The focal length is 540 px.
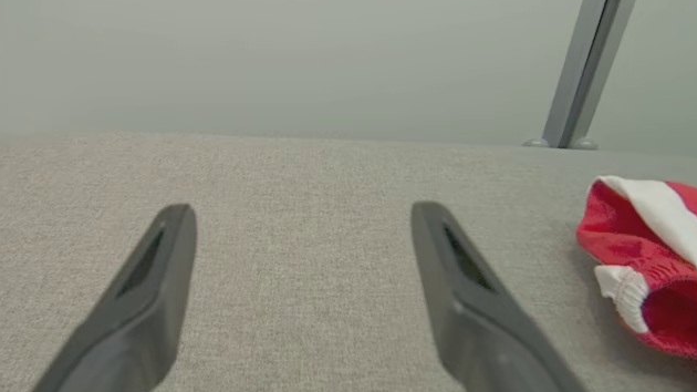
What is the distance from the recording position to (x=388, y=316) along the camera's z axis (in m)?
0.272

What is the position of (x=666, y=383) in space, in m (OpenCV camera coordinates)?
(0.142, 0.084, 0.249)

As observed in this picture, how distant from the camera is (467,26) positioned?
27.12 inches

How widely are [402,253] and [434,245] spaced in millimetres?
224

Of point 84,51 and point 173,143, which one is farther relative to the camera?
point 84,51

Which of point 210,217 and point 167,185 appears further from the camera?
point 167,185

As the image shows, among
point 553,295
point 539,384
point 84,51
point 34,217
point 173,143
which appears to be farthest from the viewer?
point 84,51

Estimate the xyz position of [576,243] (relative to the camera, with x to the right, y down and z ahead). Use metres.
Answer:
(0.137, 0.029, 0.334)

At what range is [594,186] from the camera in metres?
0.324

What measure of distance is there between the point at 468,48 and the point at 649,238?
478 mm

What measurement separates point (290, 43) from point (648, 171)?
437 millimetres

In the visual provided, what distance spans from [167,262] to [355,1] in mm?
634

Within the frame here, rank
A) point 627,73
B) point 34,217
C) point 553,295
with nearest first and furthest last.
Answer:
point 553,295 < point 34,217 < point 627,73

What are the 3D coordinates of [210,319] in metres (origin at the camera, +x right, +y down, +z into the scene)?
(-0.067, 0.060, 0.261)

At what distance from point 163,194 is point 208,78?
39.4 centimetres

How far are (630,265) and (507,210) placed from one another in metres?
0.112

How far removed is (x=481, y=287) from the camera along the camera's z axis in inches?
3.31

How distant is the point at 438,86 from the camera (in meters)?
0.733

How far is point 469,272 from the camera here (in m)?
0.091

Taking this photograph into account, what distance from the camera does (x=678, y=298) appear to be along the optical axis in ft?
0.849

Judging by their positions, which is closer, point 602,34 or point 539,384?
point 539,384

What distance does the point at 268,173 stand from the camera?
1.292 ft

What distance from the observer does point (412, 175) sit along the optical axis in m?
0.403
